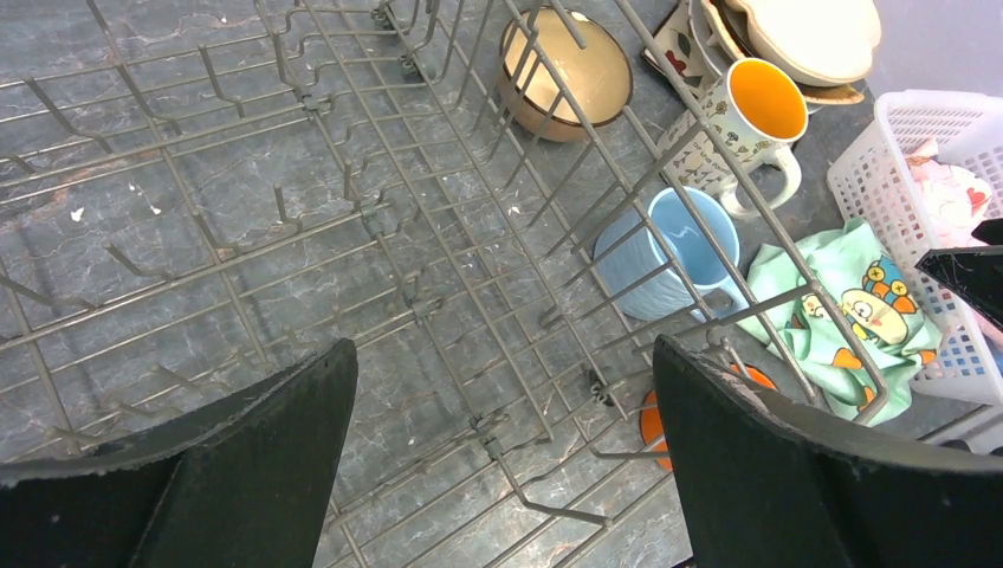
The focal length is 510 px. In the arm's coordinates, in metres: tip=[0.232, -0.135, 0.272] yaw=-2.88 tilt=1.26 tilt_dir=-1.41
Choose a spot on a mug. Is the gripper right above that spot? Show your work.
Mug: pixel (659, 296)
Going straight down, the gripper lands at: (402, 428)
Offset right in the picture: about 0.199 m
Offset up in the picture: about 0.104 m
Picture right, in the arm's axes = (cos(yaw), sin(yaw)) = (cos(-2.88), sin(-2.88)) = (-0.966, -0.259)
Picture up, in the arm's axes = (-sin(yaw), cos(yaw)) = (0.259, -0.966)
Move = offset right * picture right + offset up * picture up = 0.199 * (-0.966, -0.259) + 0.104 * (0.259, -0.966) = (-0.165, -0.152) m
Target = tip + move = (0.232, -0.135) + (-0.165, -0.152) = (0.067, -0.287) m
Distance to move = sqrt((-0.165)^2 + (-0.152)^2) = 0.224 m
Lined up (within 0.02 m)? 0.224 >= 0.02, so no
